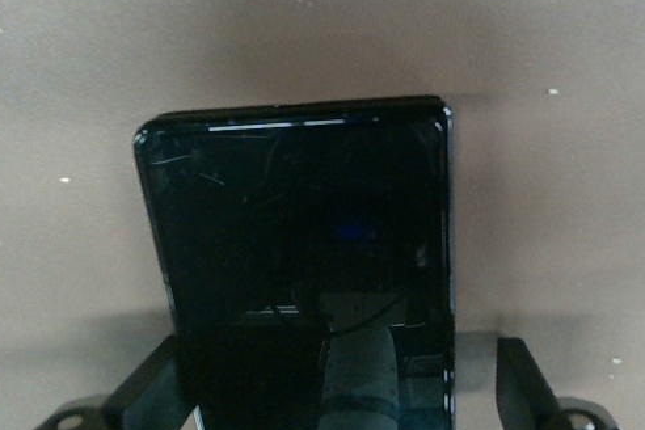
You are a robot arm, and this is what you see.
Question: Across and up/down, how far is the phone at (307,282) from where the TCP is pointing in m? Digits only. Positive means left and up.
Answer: 0.009, 0.036

